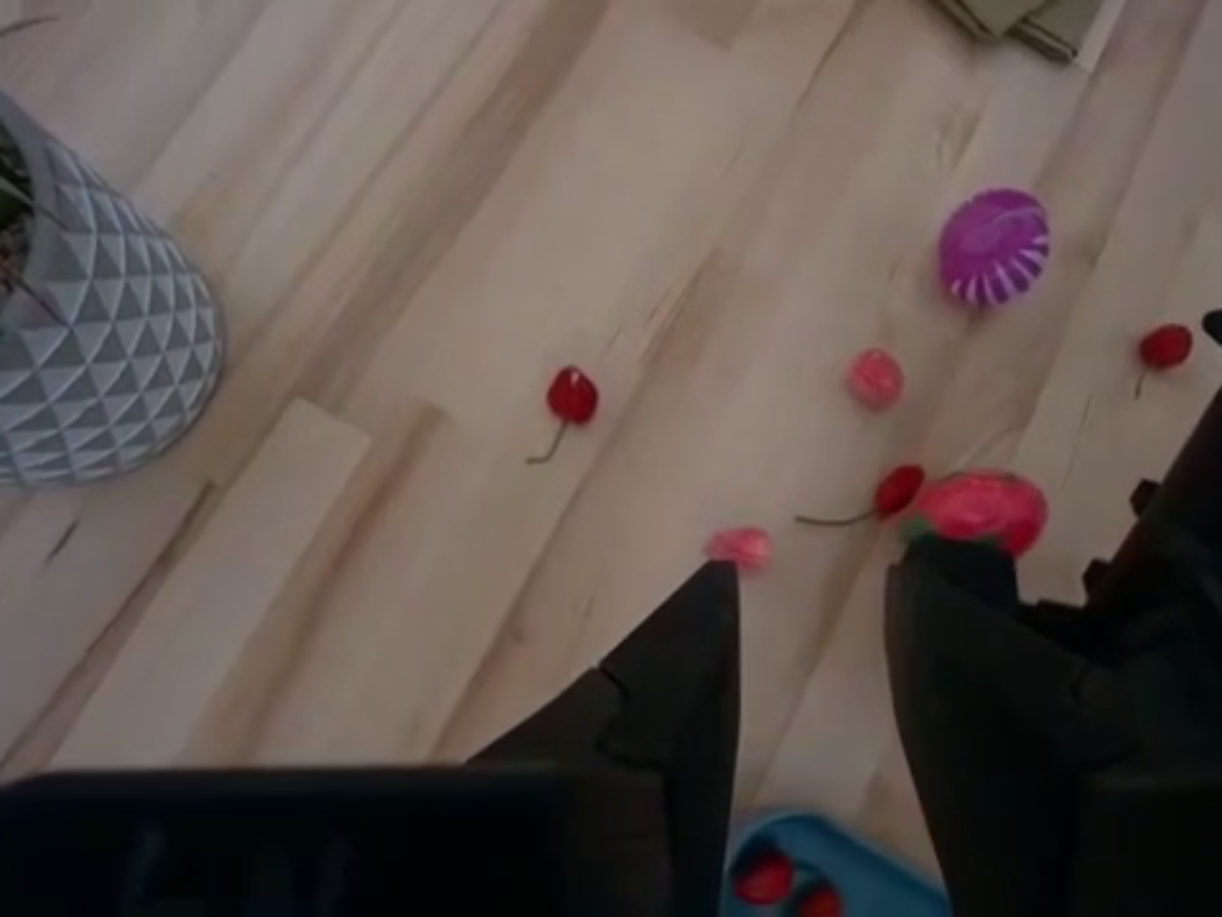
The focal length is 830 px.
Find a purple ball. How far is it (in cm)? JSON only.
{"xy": [994, 240], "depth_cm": 39.8}
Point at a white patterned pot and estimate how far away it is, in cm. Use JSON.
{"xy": [54, 406], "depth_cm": 28.7}
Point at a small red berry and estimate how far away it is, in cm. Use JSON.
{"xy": [767, 869], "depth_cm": 35.1}
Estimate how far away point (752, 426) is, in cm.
40.7
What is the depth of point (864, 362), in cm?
40.8
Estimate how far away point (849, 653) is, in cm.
39.3
